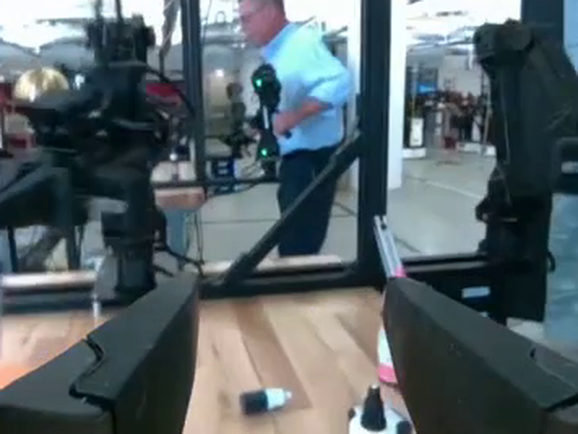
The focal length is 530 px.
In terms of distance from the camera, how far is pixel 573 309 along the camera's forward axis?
2622 mm

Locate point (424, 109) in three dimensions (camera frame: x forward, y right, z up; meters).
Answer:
(4.750, 1.196, 0.954)

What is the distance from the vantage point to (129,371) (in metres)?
0.064

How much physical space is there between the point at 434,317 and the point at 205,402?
473 millimetres

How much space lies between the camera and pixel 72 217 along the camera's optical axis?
1.401ft

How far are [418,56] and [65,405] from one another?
4946mm

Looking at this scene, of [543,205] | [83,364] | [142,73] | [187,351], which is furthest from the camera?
[543,205]

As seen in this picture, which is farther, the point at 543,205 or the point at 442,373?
the point at 543,205

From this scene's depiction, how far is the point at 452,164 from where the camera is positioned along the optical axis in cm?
485.9

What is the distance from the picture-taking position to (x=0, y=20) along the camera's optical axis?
4.161 metres

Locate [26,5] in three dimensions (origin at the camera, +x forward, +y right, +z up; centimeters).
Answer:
(417.5, -217.5, 175.0)

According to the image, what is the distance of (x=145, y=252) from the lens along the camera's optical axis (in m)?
0.762

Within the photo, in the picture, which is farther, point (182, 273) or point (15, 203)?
point (182, 273)

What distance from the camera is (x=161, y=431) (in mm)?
76

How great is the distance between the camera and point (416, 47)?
15.209 ft

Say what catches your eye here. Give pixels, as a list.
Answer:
- blue shirt (291, 83)

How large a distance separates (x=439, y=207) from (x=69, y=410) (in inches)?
165.40

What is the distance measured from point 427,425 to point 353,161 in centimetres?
75.1
